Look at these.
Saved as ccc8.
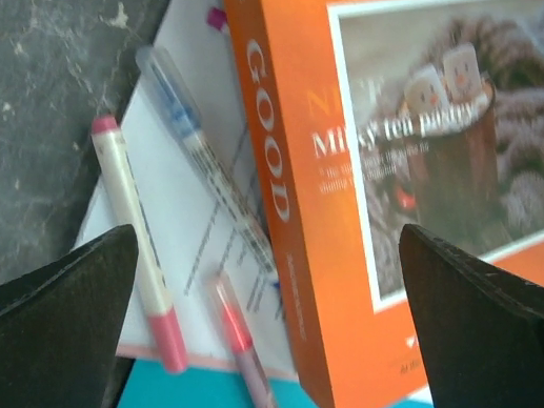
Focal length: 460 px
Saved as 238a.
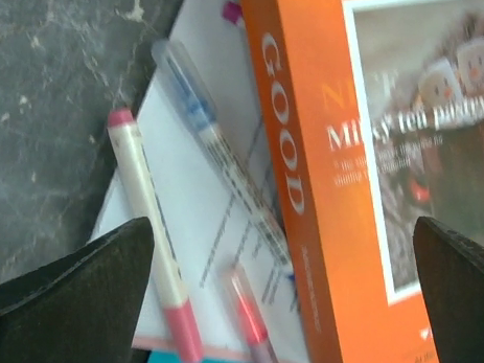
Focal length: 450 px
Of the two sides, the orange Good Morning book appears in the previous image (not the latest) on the right.
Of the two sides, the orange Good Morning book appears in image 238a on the right.
